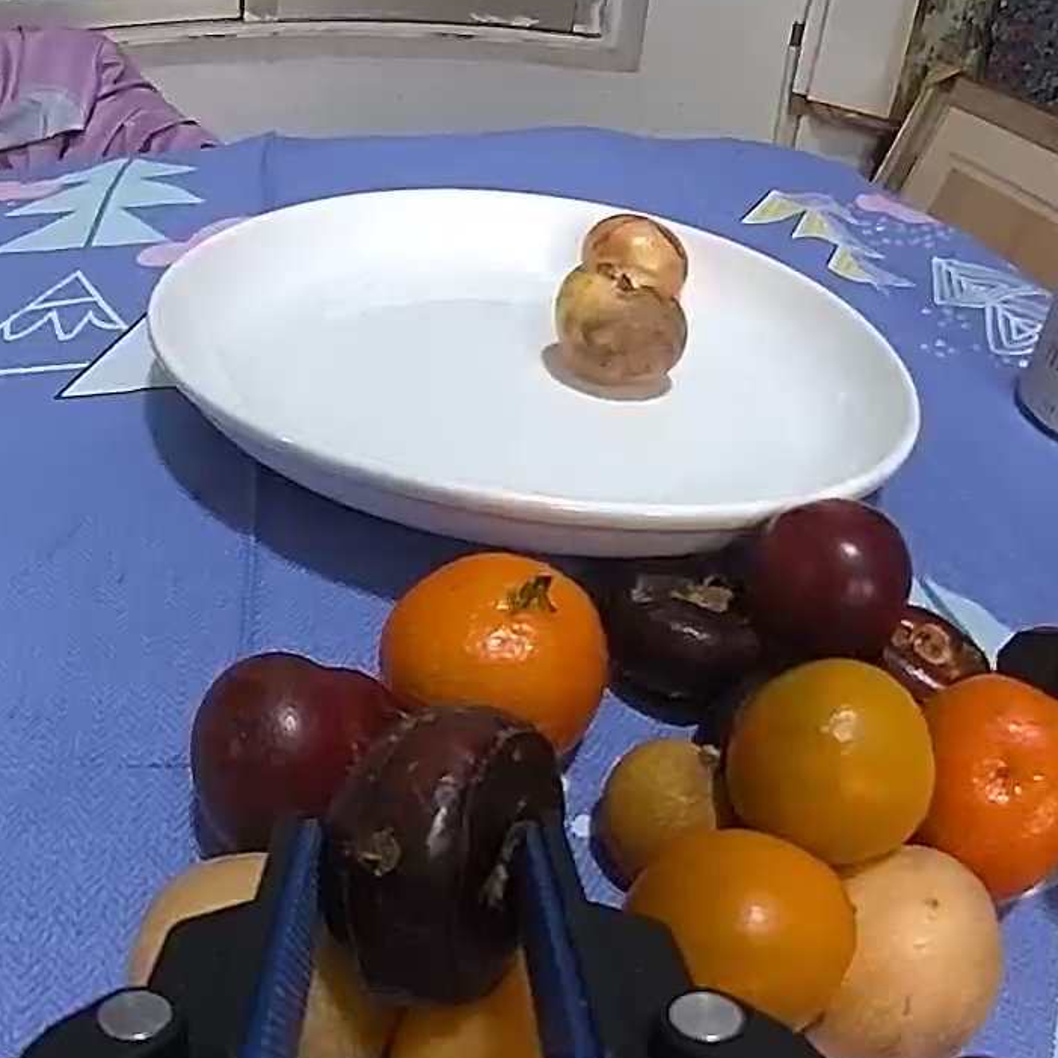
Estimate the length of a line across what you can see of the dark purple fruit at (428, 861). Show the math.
Actual size ≈ 4.1 cm
Endpoints: (384, 998), (479, 708)
Size in the image = √((479 − 384)² + (998 − 708)²) = 305 px
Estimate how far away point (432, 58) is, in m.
1.216
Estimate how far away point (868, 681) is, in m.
0.147
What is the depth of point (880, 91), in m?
1.299
